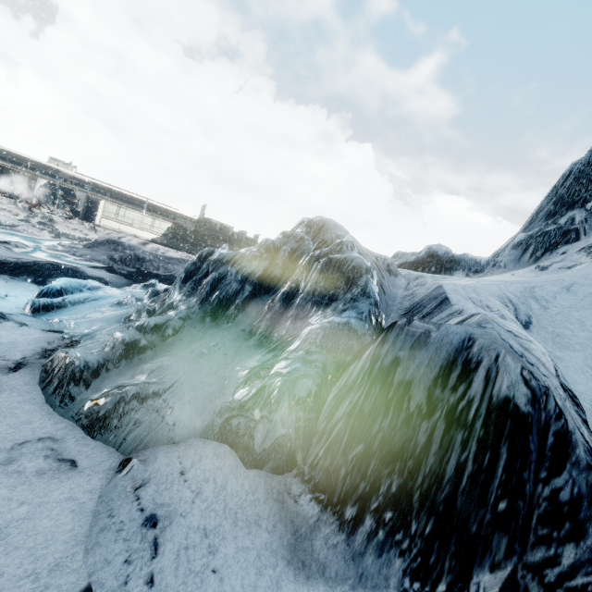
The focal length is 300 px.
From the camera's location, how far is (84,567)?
9.03 feet

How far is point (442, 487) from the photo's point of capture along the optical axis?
2859 mm

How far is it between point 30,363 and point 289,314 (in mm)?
4902

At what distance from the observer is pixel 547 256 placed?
49.5ft

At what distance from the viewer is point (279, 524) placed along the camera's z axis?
333 centimetres

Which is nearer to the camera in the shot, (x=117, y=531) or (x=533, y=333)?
(x=117, y=531)

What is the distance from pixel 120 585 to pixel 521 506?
360cm

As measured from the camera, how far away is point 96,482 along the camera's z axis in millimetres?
3693

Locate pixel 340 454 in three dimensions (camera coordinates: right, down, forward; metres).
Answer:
(0.54, 1.90, 3.55)

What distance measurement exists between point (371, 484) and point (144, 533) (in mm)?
2414

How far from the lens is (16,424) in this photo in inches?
166

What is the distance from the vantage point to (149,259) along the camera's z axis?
19.8 metres

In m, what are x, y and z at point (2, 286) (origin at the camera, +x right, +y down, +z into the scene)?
(-9.22, -0.30, 9.29)

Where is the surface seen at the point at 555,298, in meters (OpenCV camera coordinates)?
(7.63, 0.07, 8.70)

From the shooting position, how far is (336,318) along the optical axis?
4.59 meters

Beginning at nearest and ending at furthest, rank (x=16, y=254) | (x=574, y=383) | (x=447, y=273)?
(x=574, y=383)
(x=16, y=254)
(x=447, y=273)

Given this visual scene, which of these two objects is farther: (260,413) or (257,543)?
(260,413)

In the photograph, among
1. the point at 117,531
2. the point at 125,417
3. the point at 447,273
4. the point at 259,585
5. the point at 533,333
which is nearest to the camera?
the point at 259,585

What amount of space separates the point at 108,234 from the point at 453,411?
35.2 meters

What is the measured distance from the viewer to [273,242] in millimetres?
7523

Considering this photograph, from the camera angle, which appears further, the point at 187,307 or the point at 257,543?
the point at 187,307

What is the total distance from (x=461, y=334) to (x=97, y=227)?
36902mm

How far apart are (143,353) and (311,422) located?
10.9ft
